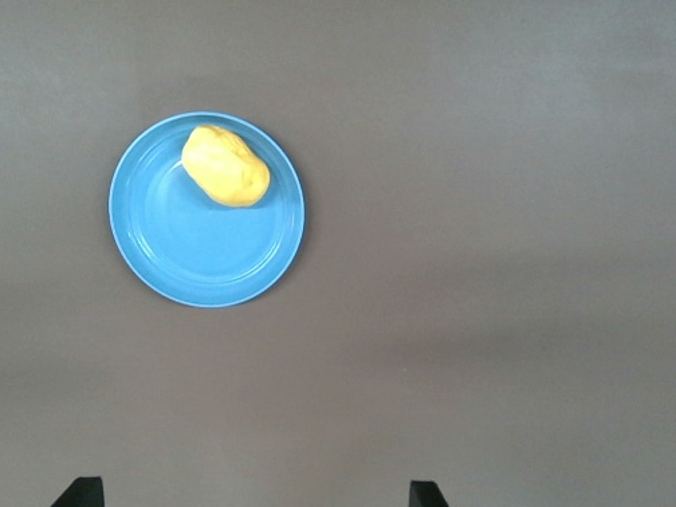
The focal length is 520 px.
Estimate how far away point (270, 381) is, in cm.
61.0
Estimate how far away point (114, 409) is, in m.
0.617
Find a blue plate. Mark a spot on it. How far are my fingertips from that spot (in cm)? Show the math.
Where the fingertips would meet: at (261, 492), depth ≈ 16.4 cm
Blue plate: at (207, 254), depth ≈ 56.0 cm
Ahead = object depth − fingertip depth = 56.0 − 16.4 = 39.6 cm
Right of the fingertips ≈ -8.5 cm
Down from the fingertips ≈ -11.3 cm
Straight-line distance = √(ahead² + right² + down²) = √(39.6² + (-8.5)² + (-11.3)²) = 42.0 cm
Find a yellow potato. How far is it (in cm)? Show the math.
Position in the image: (219, 160)
Edge pixels: (192, 134), (258, 200)
Size in pixels = √((258 − 192)² + (200 − 134)²) = 93 px
Real size ≈ 8.8 cm
Distance from the camera = focal length × real size / size in pixels = 520 × 8.8 / 93 = 49.2 cm
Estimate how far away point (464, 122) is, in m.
0.534
